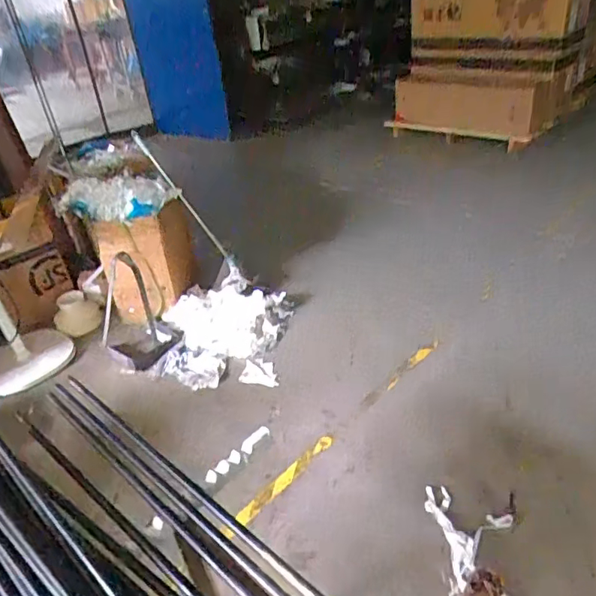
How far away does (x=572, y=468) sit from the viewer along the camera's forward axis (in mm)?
1498

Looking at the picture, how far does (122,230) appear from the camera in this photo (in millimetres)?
2159

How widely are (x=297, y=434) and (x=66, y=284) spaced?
141.1 cm

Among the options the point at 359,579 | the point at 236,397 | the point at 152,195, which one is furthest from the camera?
the point at 152,195

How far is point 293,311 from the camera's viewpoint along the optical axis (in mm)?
2304

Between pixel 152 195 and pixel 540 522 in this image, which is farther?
pixel 152 195

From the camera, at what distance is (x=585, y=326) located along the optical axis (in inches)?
69.53

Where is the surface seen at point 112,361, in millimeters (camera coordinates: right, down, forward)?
(-746, 256, 2098)

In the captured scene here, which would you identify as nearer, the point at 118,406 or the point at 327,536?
the point at 327,536

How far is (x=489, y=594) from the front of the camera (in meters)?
0.689

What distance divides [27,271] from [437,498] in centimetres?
191.4

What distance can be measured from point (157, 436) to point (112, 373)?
310mm

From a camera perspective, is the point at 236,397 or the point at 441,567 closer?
the point at 441,567

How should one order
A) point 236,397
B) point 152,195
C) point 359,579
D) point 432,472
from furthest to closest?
1. point 152,195
2. point 236,397
3. point 432,472
4. point 359,579

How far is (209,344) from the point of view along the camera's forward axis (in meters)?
2.189

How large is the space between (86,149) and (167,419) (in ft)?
4.524

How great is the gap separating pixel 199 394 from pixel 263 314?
0.457 metres

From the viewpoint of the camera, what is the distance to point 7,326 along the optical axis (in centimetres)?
212.8

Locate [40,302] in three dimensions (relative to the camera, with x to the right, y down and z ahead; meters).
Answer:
(-1.148, 0.022, 2.323)

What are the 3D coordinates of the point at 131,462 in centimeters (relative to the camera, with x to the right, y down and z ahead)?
(-30.0, 29.6, 93.8)

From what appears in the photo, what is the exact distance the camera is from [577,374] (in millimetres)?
1733

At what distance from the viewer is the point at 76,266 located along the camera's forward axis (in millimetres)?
2536

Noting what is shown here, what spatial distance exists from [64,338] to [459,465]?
1750mm
